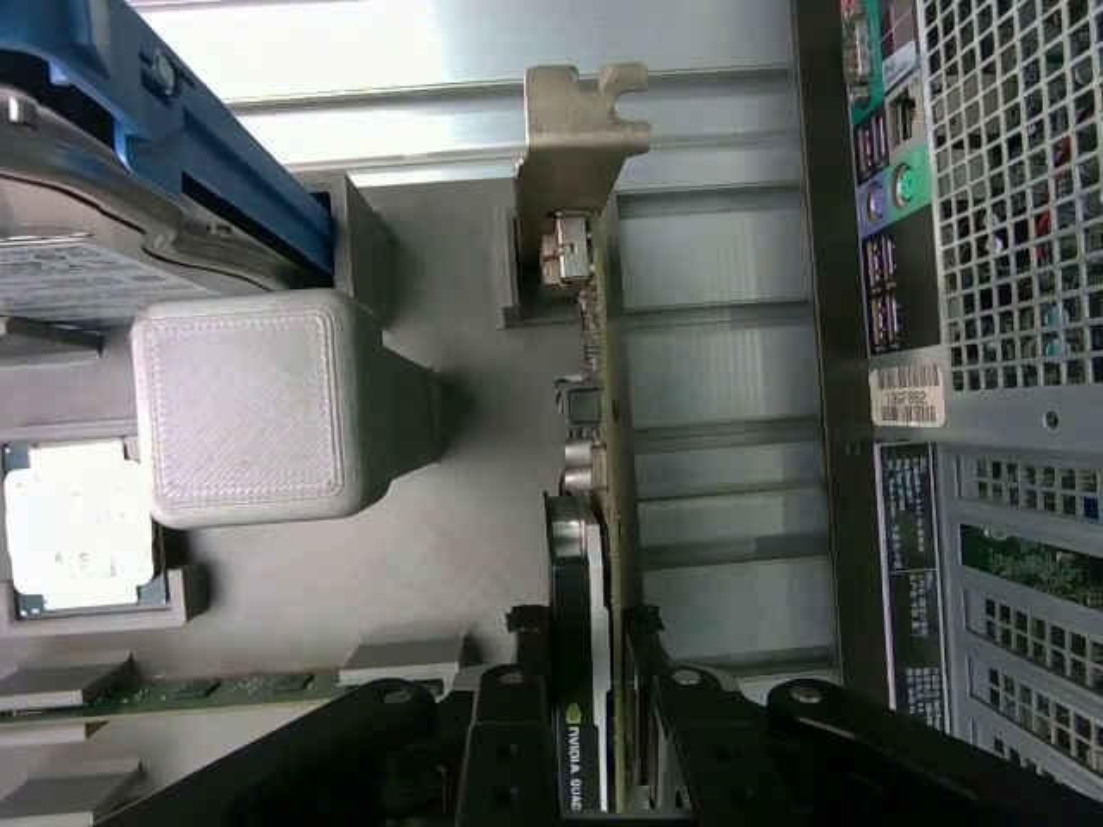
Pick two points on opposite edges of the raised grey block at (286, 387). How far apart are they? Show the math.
Actual size ≈ 2.9 cm
Edge pixels: (279, 293), (298, 520)
Size in pixels = √((298 - 279)² + (520 - 293)²) = 228 px
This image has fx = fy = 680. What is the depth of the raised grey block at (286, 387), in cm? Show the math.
Depth = focal length · actual size / size in pixels = 680 · 2.9 / 228 = 8.6 cm
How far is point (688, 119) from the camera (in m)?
0.23
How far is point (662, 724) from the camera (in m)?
0.10
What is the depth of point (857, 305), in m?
0.21
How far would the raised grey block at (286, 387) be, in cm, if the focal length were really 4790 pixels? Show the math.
Depth = focal length · actual size / size in pixels = 4790 · 2.9 / 228 = 60.9 cm
